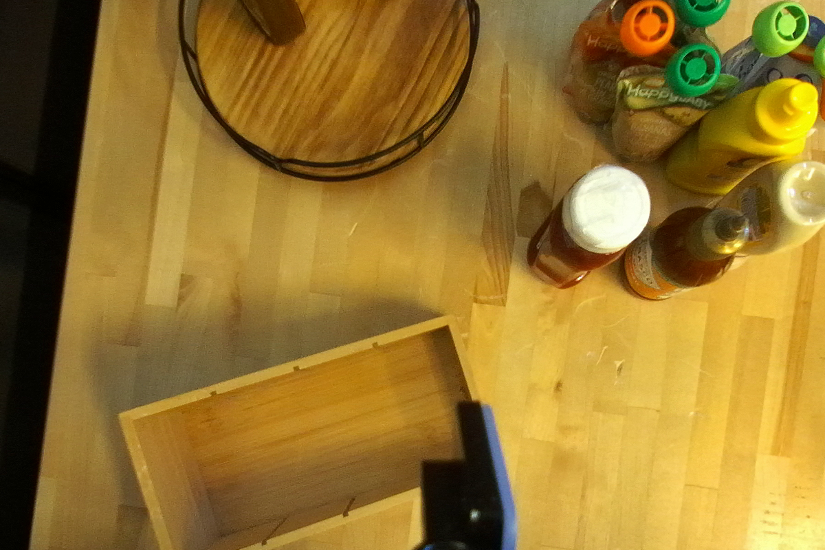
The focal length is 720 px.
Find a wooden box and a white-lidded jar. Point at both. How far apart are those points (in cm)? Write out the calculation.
Wooden box: at (293, 366), depth ≈ 53.3 cm
White-lidded jar: at (608, 210), depth ≈ 46.4 cm
Difference across the image ≈ 23.5 cm
Depth difference = 53.3 - 46.4 = 6.9 cm
Total distance = √(difference across the image² + depth difference²) = √(23.5² + 6.9²) = 24.5 cm
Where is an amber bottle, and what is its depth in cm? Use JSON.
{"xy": [691, 253], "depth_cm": 48.4}
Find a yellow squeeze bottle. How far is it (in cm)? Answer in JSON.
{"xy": [753, 133], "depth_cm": 48.7}
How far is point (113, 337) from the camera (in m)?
0.63
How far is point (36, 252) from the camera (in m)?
0.82
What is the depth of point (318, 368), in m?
0.61
